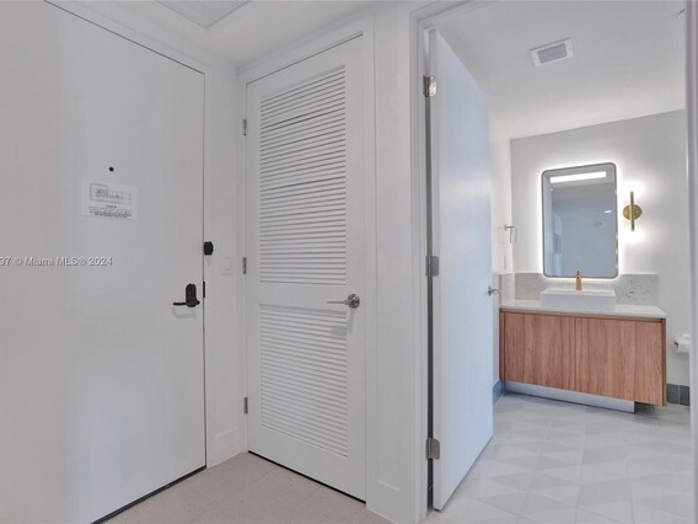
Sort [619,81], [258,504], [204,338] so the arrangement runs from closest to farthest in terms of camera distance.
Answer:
[258,504] < [204,338] < [619,81]

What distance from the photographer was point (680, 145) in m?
3.02

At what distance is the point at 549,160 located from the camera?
140 inches

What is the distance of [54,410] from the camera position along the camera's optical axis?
1547 mm

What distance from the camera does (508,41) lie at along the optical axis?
80.5 inches

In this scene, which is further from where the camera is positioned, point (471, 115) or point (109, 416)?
point (471, 115)

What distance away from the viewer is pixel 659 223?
312 cm

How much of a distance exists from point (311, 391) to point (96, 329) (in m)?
1.05

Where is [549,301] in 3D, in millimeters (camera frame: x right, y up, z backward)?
(1669, -332, -3150)

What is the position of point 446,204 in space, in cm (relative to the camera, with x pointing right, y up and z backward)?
(46, 27, -179)

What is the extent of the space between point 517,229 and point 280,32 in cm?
281

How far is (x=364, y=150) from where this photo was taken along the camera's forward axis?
1.78 meters

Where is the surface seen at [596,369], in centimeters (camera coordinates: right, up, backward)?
(189, -82, -290)

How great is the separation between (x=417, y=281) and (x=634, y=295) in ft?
8.66

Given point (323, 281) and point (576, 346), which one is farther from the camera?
point (576, 346)

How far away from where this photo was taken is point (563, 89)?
262cm

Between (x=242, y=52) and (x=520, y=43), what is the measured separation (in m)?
1.53

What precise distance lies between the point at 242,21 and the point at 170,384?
1.84m

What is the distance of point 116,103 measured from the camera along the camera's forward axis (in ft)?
5.73

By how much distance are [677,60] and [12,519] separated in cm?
393

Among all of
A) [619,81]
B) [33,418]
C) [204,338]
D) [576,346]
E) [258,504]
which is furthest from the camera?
[576,346]

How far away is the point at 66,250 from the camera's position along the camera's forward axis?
5.21ft
